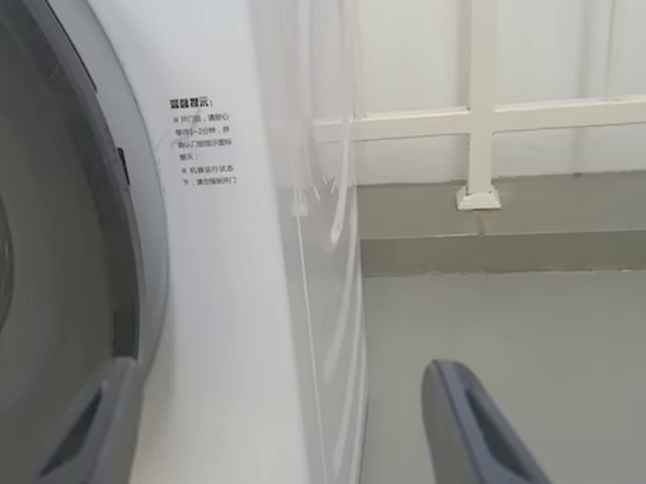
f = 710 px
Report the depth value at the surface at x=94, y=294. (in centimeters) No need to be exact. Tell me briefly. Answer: It's about 34 centimetres away.
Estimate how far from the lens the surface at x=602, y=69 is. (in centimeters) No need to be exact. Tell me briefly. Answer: About 110 centimetres from the camera.
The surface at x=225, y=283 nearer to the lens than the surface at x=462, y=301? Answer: yes
